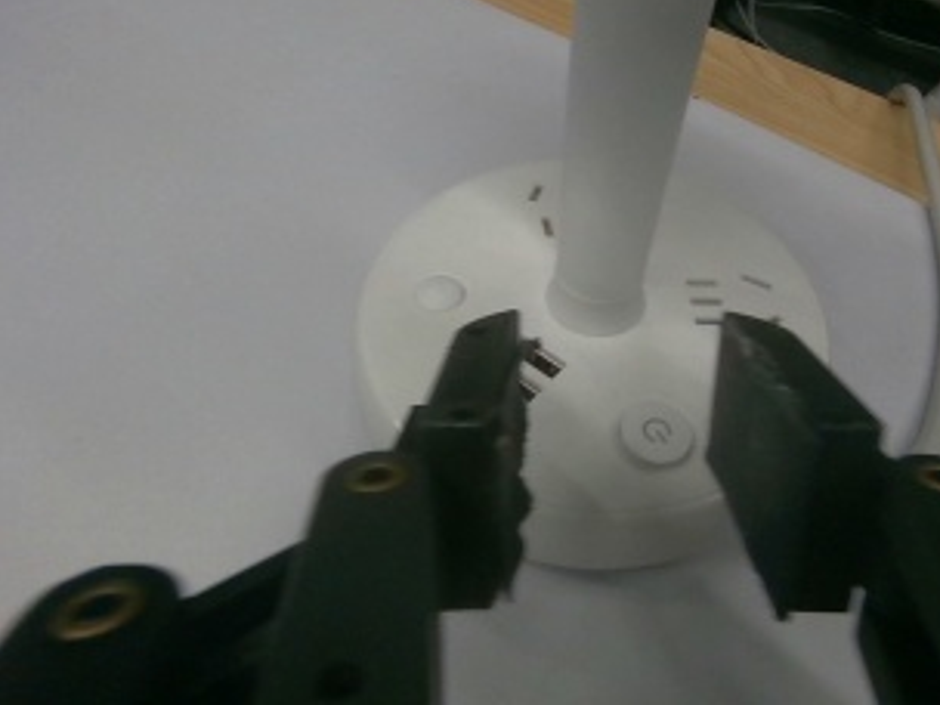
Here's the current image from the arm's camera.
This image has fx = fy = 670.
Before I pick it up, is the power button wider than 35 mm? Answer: no
